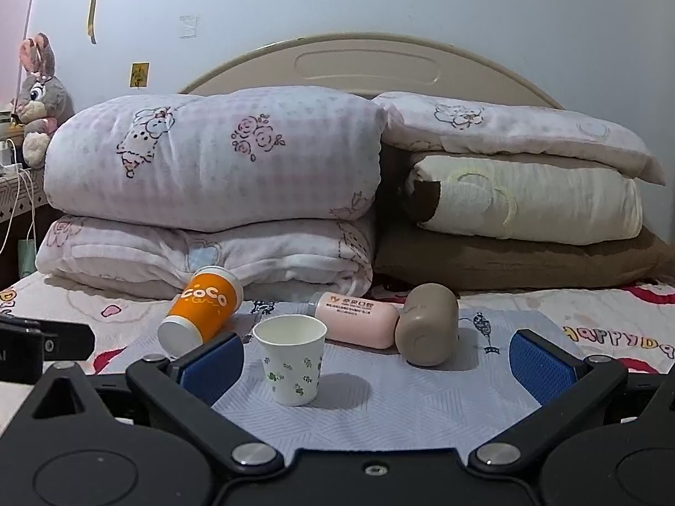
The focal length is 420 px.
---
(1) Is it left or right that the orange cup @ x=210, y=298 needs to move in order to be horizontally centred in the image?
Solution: right
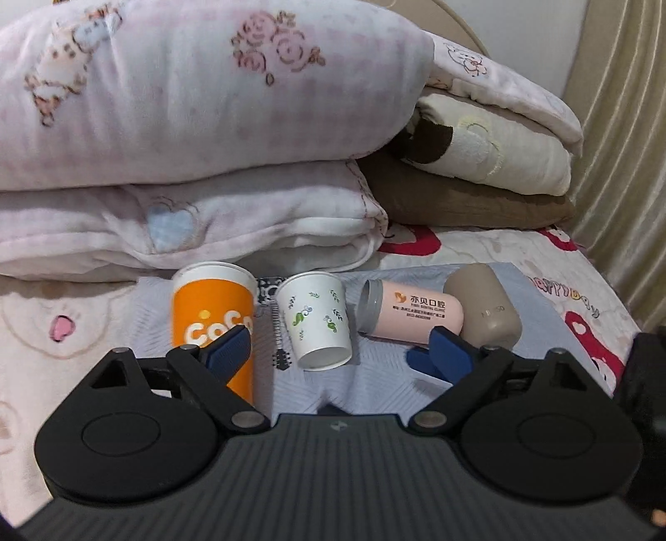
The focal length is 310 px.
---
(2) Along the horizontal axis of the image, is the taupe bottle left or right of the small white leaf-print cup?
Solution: right
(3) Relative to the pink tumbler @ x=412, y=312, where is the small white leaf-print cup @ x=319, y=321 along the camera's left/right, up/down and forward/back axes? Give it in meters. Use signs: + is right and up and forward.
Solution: -0.092, +0.000, -0.033
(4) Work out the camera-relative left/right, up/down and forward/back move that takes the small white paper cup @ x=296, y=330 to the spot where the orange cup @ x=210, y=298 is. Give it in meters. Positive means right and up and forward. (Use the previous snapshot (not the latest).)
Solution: -0.130, +0.020, +0.080
